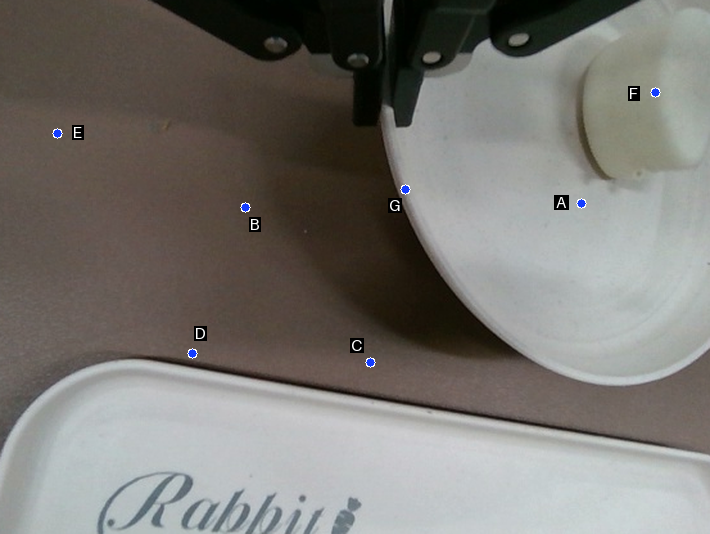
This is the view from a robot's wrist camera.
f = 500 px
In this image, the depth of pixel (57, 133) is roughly 171 millimeters.
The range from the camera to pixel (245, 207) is 187 millimeters.
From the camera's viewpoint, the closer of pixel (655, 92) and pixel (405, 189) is pixel (405, 189).
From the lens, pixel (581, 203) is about 222 millimeters away.
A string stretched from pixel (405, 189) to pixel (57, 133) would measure 122 millimeters.
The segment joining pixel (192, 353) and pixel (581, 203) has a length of 176 millimeters.
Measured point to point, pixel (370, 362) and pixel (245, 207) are 76 millimeters apart.
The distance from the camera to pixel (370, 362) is 194 millimeters.
